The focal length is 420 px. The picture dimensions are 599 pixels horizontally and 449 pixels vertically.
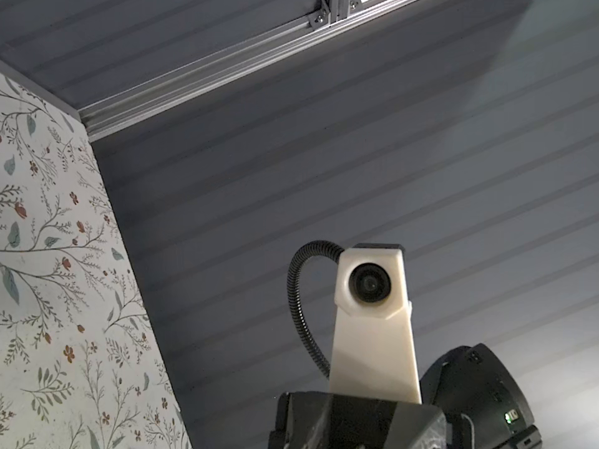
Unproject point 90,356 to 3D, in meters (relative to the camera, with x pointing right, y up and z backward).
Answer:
(-0.234, -0.140, -0.468)

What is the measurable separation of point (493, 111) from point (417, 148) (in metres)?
0.138

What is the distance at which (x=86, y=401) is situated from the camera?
1.412ft

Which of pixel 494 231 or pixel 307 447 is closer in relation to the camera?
pixel 307 447

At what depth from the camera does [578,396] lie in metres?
0.651

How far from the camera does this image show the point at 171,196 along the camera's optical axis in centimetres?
72.7

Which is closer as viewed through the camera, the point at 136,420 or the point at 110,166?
the point at 136,420

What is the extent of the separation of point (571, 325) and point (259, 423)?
1.724 ft

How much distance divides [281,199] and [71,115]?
346mm

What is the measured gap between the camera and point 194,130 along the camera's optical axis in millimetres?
736

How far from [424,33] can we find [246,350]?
0.582 metres

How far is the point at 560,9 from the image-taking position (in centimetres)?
71.7

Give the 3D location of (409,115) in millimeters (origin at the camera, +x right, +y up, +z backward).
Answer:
(186, 169, -714)

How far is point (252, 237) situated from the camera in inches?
27.94

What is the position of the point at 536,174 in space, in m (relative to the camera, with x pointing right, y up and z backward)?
(0.391, 0.075, -0.691)

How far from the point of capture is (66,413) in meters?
0.397

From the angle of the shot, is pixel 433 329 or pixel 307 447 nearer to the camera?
pixel 307 447

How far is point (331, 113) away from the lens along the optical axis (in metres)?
0.722

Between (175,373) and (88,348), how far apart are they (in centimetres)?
24.9

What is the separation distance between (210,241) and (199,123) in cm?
19.1

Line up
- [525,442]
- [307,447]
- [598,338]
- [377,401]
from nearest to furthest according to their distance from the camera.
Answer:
[307,447], [377,401], [525,442], [598,338]

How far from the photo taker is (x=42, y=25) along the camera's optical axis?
0.533 metres

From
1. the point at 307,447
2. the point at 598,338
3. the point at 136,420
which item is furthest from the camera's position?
the point at 598,338
